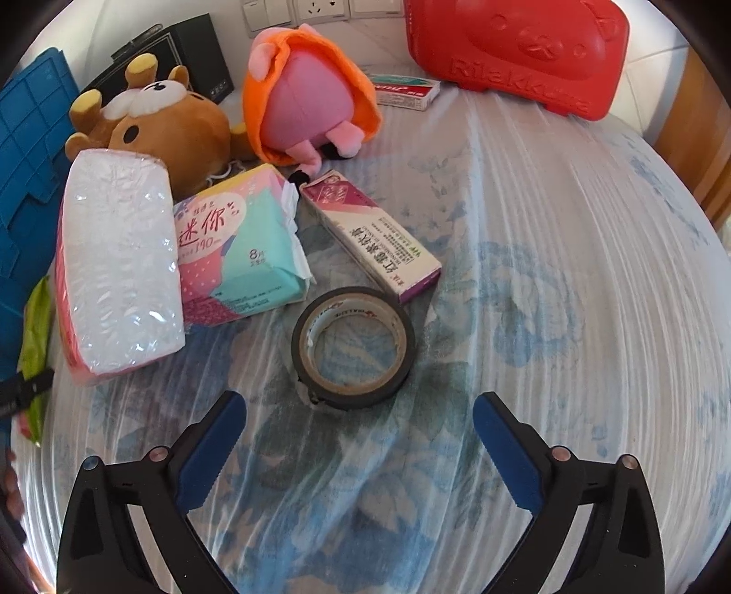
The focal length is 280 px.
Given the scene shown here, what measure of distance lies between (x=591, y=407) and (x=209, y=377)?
0.704ft

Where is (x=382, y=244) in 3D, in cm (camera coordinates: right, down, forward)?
(1.2, -3.6, 14.3)

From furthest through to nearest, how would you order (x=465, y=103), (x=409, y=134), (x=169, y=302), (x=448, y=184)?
(x=465, y=103) → (x=409, y=134) → (x=448, y=184) → (x=169, y=302)

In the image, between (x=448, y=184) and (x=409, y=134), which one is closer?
(x=448, y=184)

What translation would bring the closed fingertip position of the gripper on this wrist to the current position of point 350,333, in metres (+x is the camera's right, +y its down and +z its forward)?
(-0.006, -0.026, 0.011)

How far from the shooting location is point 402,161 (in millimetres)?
197

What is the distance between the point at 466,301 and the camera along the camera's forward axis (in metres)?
0.126

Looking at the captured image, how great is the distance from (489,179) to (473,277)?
0.109 metres

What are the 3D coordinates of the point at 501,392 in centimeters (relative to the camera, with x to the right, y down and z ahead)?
(7.0, 3.9, 12.2)

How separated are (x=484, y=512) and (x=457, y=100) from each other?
0.381 metres

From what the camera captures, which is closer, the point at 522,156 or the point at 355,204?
the point at 355,204

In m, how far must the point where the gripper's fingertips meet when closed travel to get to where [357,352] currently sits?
0.019

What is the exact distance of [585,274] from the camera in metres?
0.143

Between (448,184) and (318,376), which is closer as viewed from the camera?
(318,376)

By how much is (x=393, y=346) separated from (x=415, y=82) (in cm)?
30.4

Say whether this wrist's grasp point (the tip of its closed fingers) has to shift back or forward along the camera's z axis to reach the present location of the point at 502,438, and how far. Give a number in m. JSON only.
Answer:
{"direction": "back", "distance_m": 0.050}

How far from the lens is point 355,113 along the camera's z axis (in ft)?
0.578

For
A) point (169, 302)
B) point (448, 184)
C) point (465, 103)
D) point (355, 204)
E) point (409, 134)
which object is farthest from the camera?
point (465, 103)

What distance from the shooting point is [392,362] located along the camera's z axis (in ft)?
0.435

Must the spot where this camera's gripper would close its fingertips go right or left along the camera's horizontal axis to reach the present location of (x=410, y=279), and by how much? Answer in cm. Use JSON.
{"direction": "right", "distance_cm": 2.3}

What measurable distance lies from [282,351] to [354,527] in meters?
0.095

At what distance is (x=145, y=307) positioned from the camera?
0.081 meters

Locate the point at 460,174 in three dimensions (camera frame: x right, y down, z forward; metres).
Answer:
(0.077, -0.105, 0.186)

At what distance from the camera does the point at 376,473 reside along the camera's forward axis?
4.38 inches

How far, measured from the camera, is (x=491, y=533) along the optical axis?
92 mm

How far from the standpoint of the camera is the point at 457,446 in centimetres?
11.3

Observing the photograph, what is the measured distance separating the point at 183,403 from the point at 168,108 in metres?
0.204
